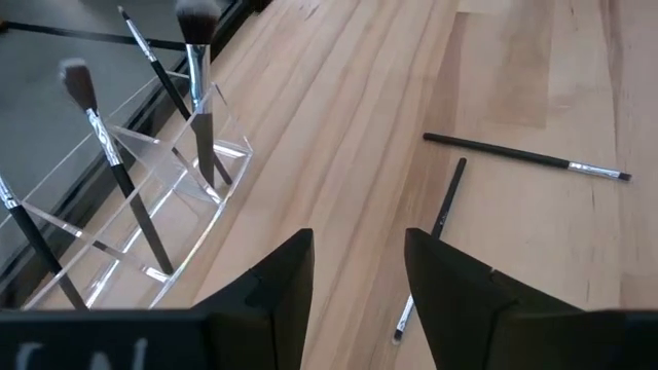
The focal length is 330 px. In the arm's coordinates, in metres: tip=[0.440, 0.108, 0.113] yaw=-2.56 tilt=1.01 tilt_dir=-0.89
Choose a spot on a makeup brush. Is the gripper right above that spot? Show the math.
Makeup brush: at (76, 76)
Spot straight below the gripper: (379, 334)
Error right in the image ≈ -0.174 m
Error up in the image ≈ 0.131 m
Image right, in the arm's axes = (cos(yaw), sin(yaw)) = (cos(-2.56), sin(-2.56)) = (-0.836, -0.549)
Image up, in the arm's axes = (-sin(yaw), cos(yaw)) = (0.549, -0.836)
Move = error right * image right + error up * image up = -0.174 * (-0.836, -0.549) + 0.131 * (0.549, -0.836) = (0.217, -0.014) m
Goal = tip + move = (0.440, 0.108) + (0.217, -0.014) = (0.657, 0.094) m
Length of the move = sqrt(0.217^2 + (-0.014)^2) = 0.217 m
Lined up (within 0.02 m)? 0.217 >= 0.02, so no
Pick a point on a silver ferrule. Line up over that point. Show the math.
Silver ferrule: at (101, 133)
Spot straight below the gripper: (379, 334)
Error right in the image ≈ -0.169 m
Error up in the image ≈ 0.110 m
Image right, in the arm's axes = (cos(yaw), sin(yaw)) = (cos(-2.56), sin(-2.56)) = (-0.836, -0.549)
Image up, in the arm's axes = (-sin(yaw), cos(yaw)) = (0.549, -0.836)
Move = error right * image right + error up * image up = -0.169 * (-0.836, -0.549) + 0.110 * (0.549, -0.836) = (0.202, 0.001) m
Goal = tip + move = (0.440, 0.108) + (0.202, 0.001) = (0.642, 0.109) m
Length of the move = sqrt(0.202^2 + 0.001^2) = 0.202 m
Already lined up (within 0.02 m)? 0.202 >= 0.02, so no
